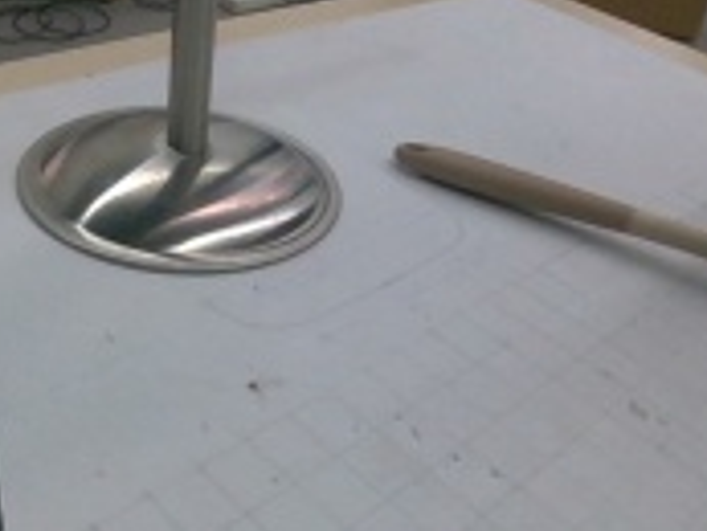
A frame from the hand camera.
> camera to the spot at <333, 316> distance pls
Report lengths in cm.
about 35.9 cm
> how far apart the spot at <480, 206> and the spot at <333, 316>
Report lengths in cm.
about 13.0 cm
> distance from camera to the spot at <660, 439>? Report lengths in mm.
about 331 mm
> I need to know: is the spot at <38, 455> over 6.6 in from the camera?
yes
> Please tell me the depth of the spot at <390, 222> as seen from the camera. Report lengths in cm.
about 42.7 cm
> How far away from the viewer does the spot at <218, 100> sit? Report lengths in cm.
about 50.3 cm
